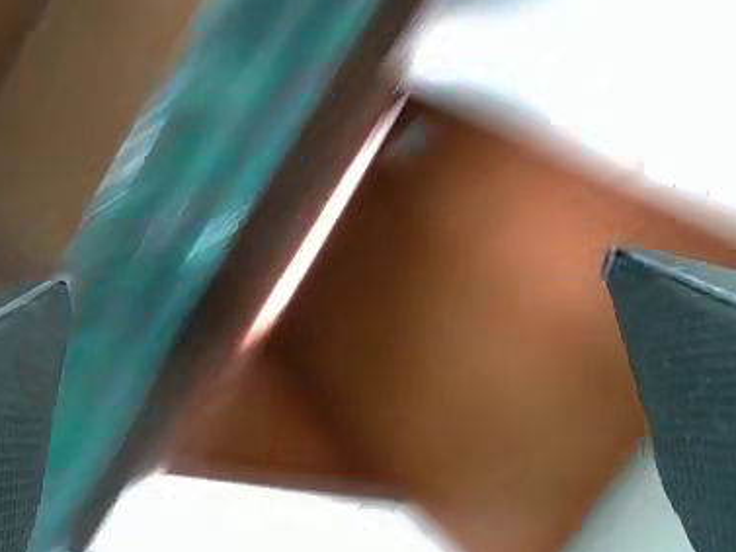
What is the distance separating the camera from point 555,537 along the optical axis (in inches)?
10.82

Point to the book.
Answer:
(231, 172)

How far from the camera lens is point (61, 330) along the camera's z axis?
0.096 metres

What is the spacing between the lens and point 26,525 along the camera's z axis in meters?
0.082

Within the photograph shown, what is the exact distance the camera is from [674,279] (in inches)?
3.62

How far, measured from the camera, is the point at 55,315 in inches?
3.63

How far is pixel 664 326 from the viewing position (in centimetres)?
9.4
